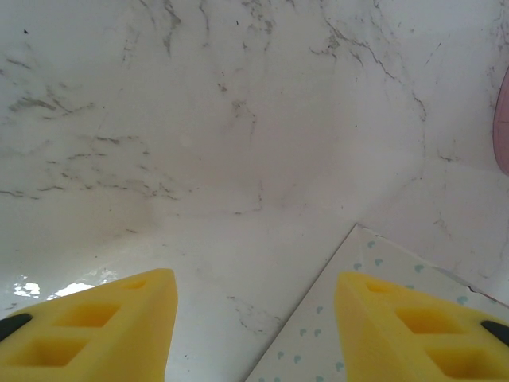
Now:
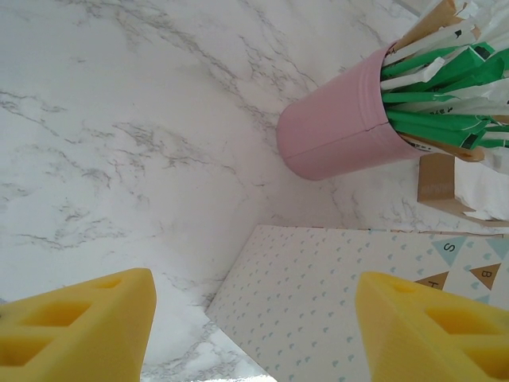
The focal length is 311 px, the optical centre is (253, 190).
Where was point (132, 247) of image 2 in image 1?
[183, 231]
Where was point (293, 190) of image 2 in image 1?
[479, 184]
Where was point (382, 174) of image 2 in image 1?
out of view
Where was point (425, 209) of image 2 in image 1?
out of view
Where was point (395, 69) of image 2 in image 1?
out of view
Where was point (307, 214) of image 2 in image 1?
[474, 230]
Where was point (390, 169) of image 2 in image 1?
out of view
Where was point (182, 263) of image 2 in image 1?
[273, 281]
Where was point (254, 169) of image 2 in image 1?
[451, 125]
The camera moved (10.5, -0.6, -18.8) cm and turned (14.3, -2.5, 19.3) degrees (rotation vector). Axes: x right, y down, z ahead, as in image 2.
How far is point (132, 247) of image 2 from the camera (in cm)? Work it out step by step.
Match in image 1: (183, 231)
Lens distortion: small
Without the rotation = (183, 231) rotated by (-14.3, 2.5, -19.3) degrees = (224, 333)
Disparity in x = 224 - 132 = 92 px
Pixels from centre = 224 - 253 = -29 px
Depth = (focal length × move right - pixels from centre × move ahead) / disparity = (311 × 10.5 - (-29) × (-18.8)) / 92 = (3265.5 - 545.2) / 92 = 2720.3 / 92 = 29.6 cm
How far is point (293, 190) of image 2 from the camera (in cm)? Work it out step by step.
Match in image 1: (479, 184)
Lens distortion: small
Without the rotation = (479, 184) rotated by (-14.3, 2.5, -19.3) degrees = (497, 182)
Disparity in x = 497 - 293 = 204 px
Pixels from centre = 497 - 253 = 244 px
Depth = (focal length × move right - pixels from centre × move ahead) / disparity = (311 × 10.5 - 244 × (-18.8)) / 204 = (3265.5 - (-4587.2)) / 204 = 7852.7 / 204 = 38.5 cm
